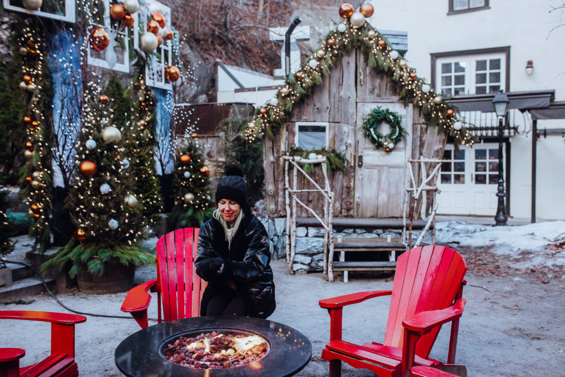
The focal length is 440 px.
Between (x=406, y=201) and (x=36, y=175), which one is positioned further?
(x=406, y=201)

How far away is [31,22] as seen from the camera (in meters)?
6.12

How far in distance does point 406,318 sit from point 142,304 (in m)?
1.70

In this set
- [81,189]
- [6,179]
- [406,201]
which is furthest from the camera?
[6,179]

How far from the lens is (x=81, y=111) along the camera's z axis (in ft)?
20.8

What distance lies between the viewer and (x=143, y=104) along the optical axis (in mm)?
9281

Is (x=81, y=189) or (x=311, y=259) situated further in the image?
(x=311, y=259)

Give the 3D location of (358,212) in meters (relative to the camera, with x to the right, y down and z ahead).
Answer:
(1.41, 0.45, 8.20)

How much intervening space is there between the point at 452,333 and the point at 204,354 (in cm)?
193

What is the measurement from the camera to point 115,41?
746cm

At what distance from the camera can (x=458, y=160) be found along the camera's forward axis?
1375 cm

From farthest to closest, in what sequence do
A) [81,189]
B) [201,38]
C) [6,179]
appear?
[201,38] > [6,179] > [81,189]

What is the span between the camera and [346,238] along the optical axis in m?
7.41

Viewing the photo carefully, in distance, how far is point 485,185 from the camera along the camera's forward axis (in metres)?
13.6

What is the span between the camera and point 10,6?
5508 mm

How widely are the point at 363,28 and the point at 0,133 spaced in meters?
6.71

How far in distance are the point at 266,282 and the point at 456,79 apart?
499 inches

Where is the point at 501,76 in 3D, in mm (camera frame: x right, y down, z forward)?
(6617, -3379, 13273)

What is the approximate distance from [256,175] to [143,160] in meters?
3.70

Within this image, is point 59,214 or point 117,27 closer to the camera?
point 59,214

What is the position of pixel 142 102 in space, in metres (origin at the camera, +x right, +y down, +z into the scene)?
(-2.96, -1.81, 9.27)

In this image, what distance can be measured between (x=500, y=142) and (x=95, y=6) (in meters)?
9.78

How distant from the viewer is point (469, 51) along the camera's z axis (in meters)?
13.5
